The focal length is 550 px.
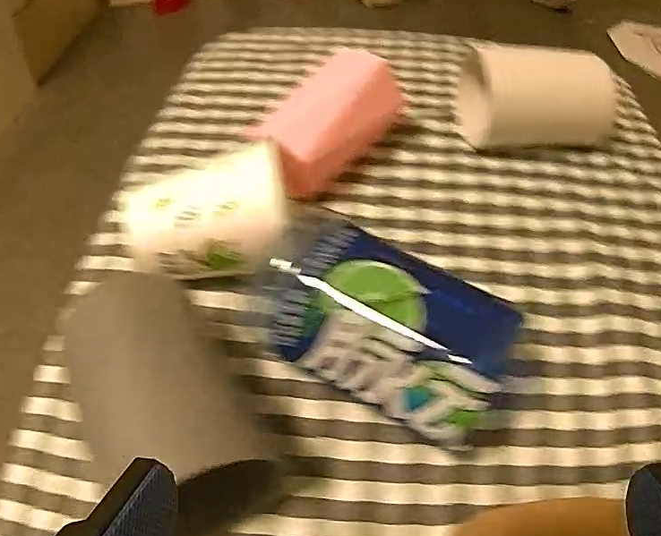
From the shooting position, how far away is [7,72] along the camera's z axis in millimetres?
1270

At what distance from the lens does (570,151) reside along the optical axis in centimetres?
36.8

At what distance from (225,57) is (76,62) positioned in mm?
1378

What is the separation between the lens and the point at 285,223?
0.767 feet

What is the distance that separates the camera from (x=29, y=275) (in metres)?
0.977

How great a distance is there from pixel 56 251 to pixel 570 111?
98.5cm

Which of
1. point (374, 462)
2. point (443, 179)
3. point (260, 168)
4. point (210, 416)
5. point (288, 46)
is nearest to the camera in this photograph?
point (210, 416)

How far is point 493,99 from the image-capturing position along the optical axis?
12.68 inches

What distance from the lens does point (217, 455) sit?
0.168 metres

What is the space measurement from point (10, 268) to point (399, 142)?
3.078 feet

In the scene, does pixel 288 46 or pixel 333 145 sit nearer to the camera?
pixel 333 145

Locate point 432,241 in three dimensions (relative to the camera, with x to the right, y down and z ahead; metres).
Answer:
(0.058, -0.016, 0.312)

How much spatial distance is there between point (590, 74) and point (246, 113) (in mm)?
246

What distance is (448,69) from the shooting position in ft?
1.443

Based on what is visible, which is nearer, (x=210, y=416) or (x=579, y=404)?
(x=210, y=416)

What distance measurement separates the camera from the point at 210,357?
20.9 centimetres

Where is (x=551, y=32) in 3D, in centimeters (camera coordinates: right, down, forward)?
(69.1, -78.2, 157.5)

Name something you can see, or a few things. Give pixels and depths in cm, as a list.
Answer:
- grey cup (161, 387): 18.5 cm
- white printed cup (210, 216): 25.5 cm
- blue drink pack (394, 333): 19.8 cm
- checked table (600, 270): 29.2 cm
- pink box (331, 118): 31.3 cm
